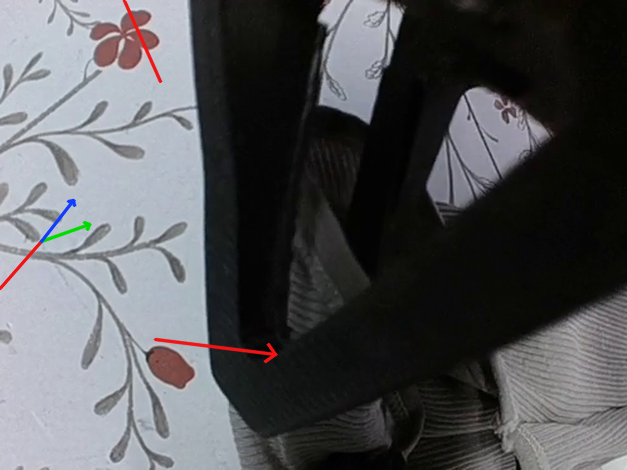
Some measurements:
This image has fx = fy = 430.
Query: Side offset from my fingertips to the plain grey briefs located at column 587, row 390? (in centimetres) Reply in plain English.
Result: From here, 7.1 centimeters to the right.
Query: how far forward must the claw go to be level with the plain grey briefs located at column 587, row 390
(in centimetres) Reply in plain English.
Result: Roughly 2.6 centimeters.
